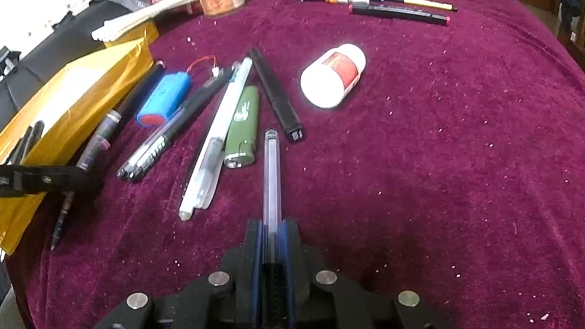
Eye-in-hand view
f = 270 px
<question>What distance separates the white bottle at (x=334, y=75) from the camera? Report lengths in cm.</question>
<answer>17.6 centimeters</answer>
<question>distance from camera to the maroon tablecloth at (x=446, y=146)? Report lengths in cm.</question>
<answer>14.9 centimeters</answer>
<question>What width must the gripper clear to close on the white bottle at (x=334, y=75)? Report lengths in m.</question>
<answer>0.034 meters</answer>
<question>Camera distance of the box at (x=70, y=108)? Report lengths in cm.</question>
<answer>20.9 centimeters</answer>
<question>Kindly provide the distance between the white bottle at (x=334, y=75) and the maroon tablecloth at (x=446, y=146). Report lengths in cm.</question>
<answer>9.2 centimeters</answer>
